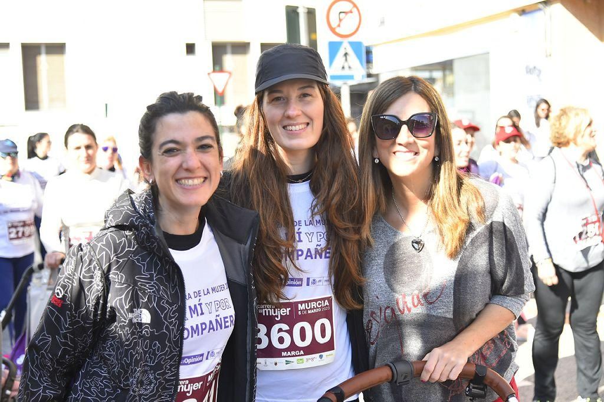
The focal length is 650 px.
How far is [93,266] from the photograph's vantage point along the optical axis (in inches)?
85.4

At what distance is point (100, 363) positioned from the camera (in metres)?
2.18

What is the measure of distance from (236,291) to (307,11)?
382 inches

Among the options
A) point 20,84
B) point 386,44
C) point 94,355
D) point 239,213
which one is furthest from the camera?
point 20,84

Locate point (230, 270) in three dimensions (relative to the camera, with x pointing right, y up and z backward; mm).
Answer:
(-274, -265, -2498)

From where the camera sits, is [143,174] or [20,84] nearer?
[143,174]

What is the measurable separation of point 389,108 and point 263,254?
0.79 meters

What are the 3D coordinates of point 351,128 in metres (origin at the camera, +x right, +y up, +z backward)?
(0.70, 1.02, -9.25)

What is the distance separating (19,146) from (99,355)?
1994 centimetres

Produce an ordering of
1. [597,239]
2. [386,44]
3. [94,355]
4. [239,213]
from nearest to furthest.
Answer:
[94,355], [239,213], [597,239], [386,44]

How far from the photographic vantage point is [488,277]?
8.44ft

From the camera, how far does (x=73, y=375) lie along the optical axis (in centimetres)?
223

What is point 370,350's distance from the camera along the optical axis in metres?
2.67

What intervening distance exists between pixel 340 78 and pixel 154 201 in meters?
6.37

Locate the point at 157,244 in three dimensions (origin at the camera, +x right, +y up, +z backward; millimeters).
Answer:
(-498, -150, -2254)

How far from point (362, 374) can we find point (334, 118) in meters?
1.25

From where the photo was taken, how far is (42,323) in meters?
2.19

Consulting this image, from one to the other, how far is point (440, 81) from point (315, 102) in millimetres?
12117

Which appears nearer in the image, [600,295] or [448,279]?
[448,279]

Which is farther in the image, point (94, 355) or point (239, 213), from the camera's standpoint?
point (239, 213)

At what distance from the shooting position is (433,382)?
2502mm

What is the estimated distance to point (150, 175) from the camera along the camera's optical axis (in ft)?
8.06

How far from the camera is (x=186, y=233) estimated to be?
2.44 m
